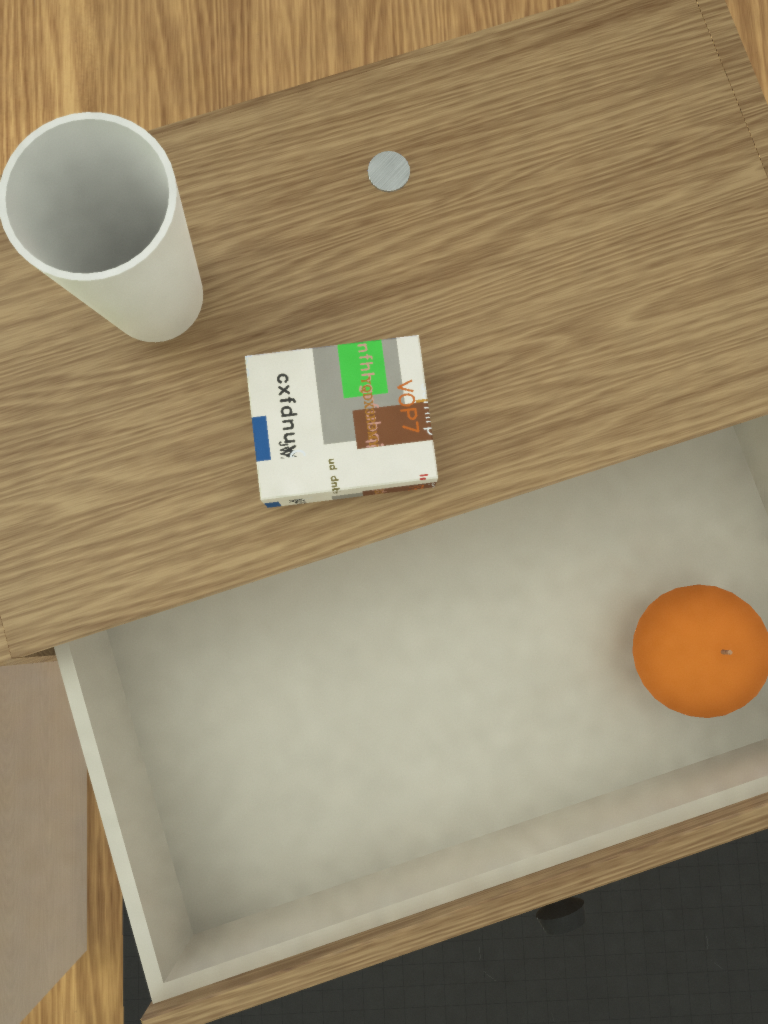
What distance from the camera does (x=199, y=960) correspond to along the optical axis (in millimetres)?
487

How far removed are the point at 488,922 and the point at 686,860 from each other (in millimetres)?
639

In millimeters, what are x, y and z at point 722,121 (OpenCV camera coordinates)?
(184, -213, 493)

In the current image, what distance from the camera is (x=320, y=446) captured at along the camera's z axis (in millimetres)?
439

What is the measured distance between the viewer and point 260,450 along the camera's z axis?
0.439m

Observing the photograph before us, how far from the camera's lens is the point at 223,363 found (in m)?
0.475

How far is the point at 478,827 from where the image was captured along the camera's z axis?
551mm

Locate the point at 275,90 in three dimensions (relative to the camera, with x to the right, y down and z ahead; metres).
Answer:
(-0.217, -0.844, 1.815)

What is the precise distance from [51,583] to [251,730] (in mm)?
164

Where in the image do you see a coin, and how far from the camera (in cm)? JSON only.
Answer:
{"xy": [388, 171], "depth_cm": 48.7}

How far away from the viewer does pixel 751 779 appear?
19.08 inches

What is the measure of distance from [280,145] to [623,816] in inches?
16.12

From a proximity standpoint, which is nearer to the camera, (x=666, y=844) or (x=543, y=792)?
(x=666, y=844)

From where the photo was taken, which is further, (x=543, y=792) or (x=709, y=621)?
(x=543, y=792)

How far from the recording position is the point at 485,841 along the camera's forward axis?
53.5cm

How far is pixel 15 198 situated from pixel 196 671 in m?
0.298

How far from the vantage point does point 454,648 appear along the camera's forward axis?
0.565 metres

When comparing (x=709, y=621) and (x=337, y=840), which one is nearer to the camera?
(x=709, y=621)
